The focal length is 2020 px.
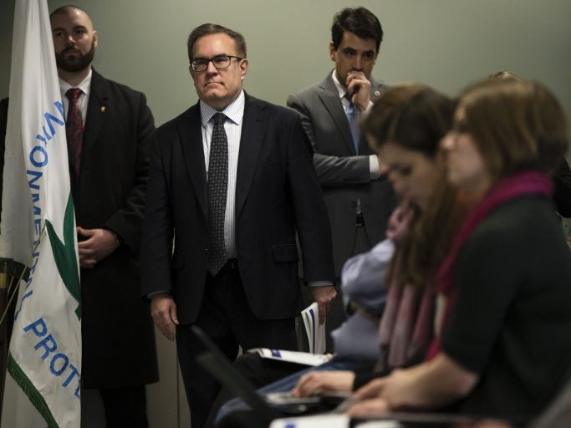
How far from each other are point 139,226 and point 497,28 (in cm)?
352

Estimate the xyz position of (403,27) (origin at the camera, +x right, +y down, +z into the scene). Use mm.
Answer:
(630, -999, 10804)

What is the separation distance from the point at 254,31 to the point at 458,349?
7.75m

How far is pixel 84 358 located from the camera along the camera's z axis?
7.86 metres

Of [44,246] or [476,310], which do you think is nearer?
[476,310]

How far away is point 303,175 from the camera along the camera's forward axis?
7.03 meters

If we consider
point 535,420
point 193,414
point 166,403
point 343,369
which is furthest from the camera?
point 166,403

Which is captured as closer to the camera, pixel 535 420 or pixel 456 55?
pixel 535 420

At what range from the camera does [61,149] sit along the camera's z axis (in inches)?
295

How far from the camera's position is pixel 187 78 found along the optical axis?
1083cm

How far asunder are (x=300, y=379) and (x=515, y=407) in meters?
1.28

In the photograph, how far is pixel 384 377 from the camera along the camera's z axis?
3.98m

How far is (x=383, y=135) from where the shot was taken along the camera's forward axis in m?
3.84

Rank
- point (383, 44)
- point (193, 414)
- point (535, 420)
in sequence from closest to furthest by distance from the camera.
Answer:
1. point (535, 420)
2. point (193, 414)
3. point (383, 44)

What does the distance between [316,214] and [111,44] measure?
13.0 ft

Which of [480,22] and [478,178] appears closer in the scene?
[478,178]

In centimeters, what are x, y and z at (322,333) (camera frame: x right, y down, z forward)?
(13, 43, 730)

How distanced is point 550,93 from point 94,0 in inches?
297

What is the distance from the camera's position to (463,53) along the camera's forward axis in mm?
10796

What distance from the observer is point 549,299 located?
309 cm

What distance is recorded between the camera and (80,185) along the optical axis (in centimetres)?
795

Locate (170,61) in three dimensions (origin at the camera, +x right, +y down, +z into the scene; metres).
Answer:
(-0.62, -0.81, 10.78)

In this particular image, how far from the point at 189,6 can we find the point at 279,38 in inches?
20.1
